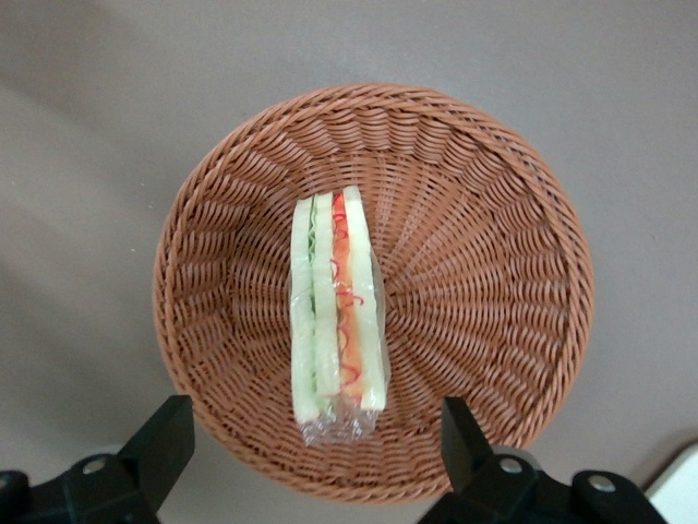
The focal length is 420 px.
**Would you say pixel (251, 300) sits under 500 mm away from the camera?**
Yep.

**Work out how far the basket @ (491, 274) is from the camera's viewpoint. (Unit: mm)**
Around 316 mm.

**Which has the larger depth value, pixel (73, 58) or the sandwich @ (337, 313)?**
Pixel (73, 58).

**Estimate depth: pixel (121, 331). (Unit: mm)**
Around 351 mm.

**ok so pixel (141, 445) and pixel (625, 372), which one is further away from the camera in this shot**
Pixel (625, 372).

